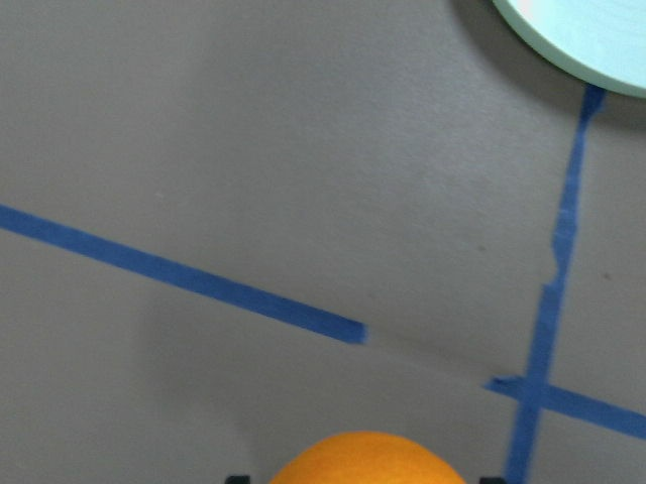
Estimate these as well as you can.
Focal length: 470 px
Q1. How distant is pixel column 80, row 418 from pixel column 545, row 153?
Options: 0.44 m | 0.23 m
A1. 0.23 m

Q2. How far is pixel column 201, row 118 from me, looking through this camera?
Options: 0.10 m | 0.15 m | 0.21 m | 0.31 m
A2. 0.21 m

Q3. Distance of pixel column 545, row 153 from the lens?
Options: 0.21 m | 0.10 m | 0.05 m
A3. 0.21 m

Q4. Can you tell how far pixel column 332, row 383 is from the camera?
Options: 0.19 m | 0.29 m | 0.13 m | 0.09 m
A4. 0.19 m

